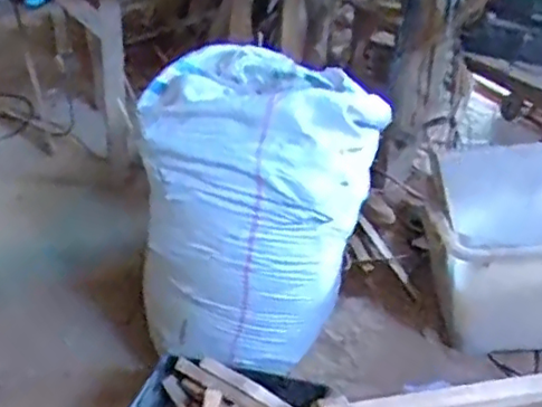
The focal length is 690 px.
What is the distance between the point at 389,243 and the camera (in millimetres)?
2066

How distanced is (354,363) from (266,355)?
0.31m

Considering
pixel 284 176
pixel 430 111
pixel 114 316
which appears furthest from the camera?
pixel 430 111

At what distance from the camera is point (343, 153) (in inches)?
54.11

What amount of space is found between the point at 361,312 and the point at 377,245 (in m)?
0.30

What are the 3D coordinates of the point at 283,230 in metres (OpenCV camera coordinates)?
(0.024, 0.054, 1.378)

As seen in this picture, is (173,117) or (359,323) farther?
(359,323)

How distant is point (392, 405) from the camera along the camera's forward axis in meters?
1.22

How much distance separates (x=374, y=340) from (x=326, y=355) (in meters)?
0.13

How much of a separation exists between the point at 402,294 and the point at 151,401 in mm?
814

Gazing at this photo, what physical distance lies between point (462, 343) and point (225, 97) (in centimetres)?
99.0

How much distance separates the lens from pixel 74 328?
66.15 inches

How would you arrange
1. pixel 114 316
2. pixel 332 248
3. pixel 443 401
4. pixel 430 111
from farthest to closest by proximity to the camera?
pixel 430 111 > pixel 114 316 > pixel 332 248 > pixel 443 401

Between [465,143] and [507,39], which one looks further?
[465,143]

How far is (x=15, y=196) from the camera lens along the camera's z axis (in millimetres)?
1850

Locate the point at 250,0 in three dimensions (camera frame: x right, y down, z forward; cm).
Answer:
(-7.5, -75.7, 259.1)

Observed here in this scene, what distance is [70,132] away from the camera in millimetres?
2440

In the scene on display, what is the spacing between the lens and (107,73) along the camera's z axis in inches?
78.43

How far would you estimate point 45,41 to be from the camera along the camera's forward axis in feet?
7.60

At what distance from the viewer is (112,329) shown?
165.7cm

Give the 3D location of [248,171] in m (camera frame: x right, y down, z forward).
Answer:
(-0.043, -0.061, 1.338)

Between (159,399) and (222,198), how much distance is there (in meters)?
0.45

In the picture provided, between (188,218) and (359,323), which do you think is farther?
(359,323)
